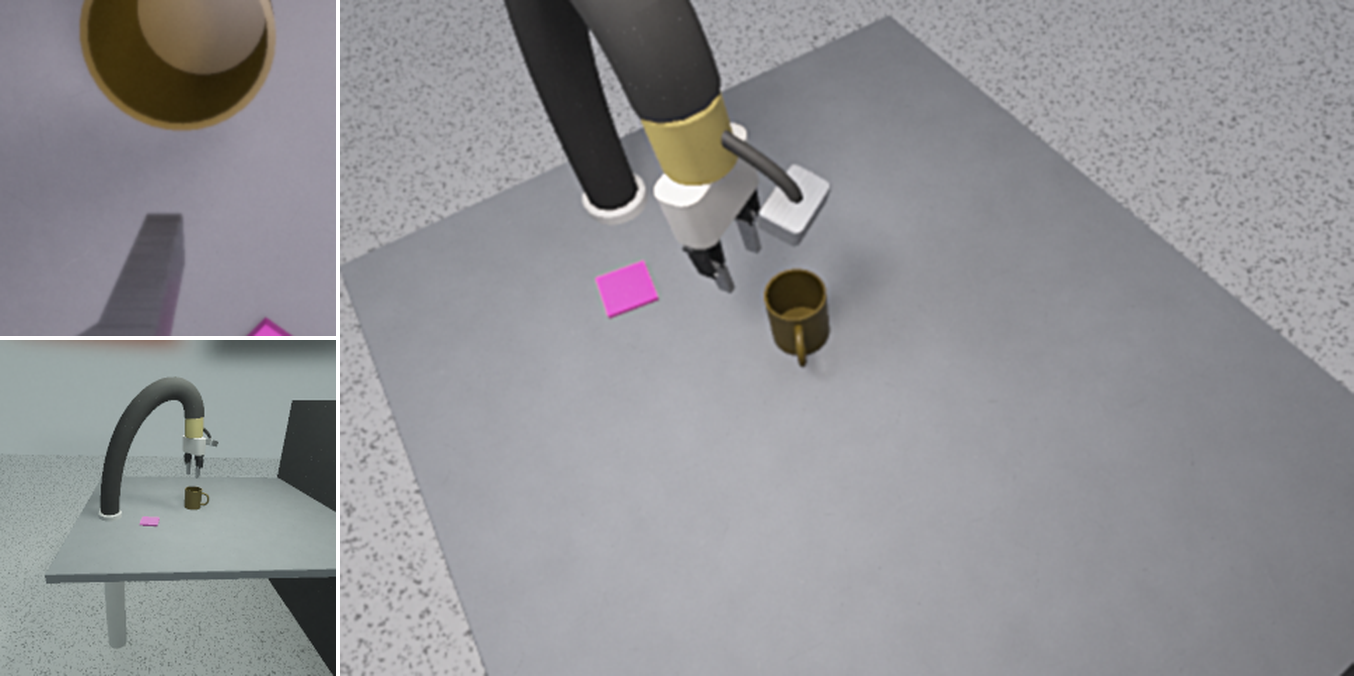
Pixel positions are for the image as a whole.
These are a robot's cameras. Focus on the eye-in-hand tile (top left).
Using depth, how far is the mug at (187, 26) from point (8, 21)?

about 98 mm

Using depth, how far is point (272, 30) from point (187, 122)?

about 50 mm

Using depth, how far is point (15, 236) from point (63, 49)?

about 124 mm

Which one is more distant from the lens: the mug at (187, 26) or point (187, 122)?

the mug at (187, 26)

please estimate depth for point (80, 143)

about 307 mm

